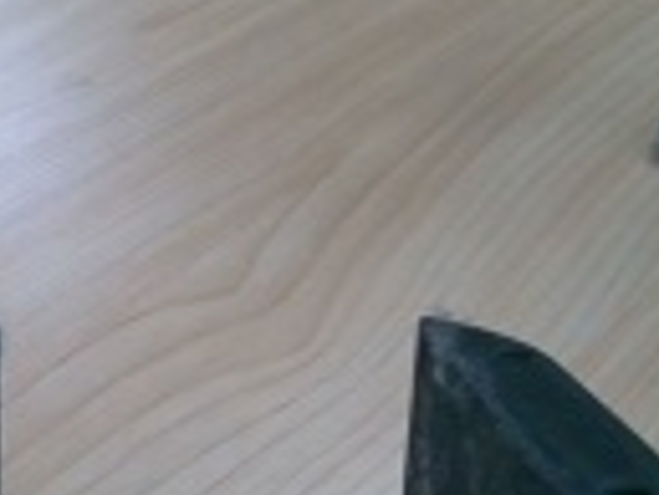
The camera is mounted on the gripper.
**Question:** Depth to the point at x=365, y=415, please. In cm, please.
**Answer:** Around 25.4 cm.

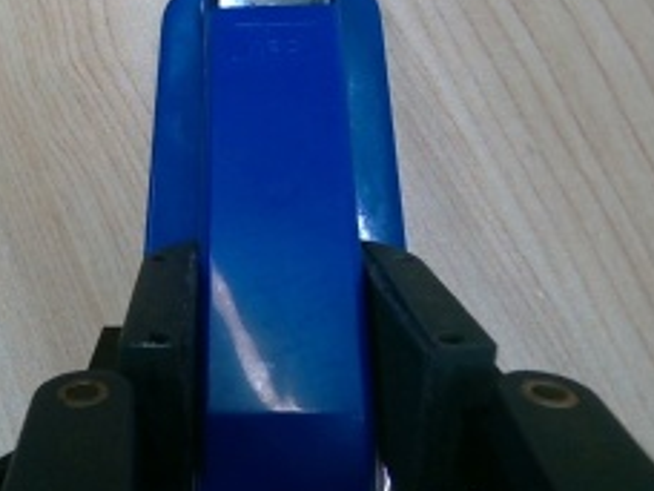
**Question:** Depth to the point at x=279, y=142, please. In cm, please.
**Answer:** Around 9.5 cm.

